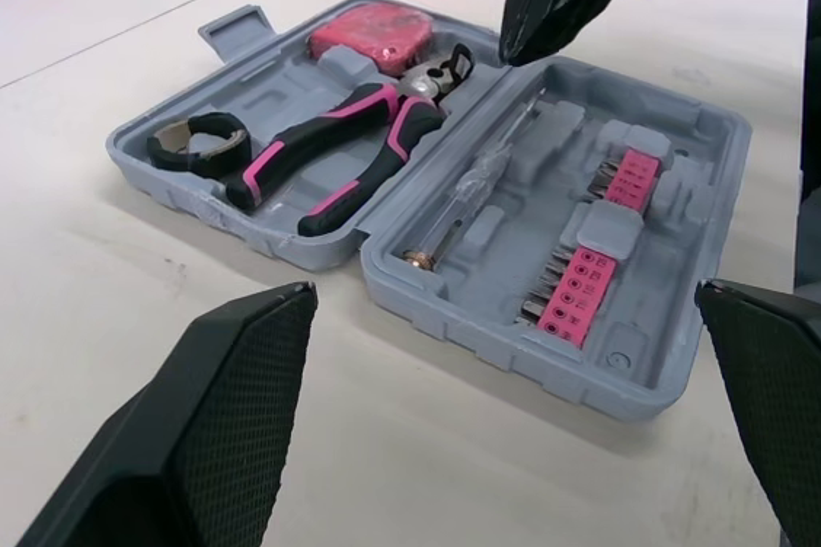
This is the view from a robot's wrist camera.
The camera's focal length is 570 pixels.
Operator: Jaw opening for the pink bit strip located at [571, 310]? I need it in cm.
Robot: 1.6
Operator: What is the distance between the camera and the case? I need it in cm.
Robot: 19.1
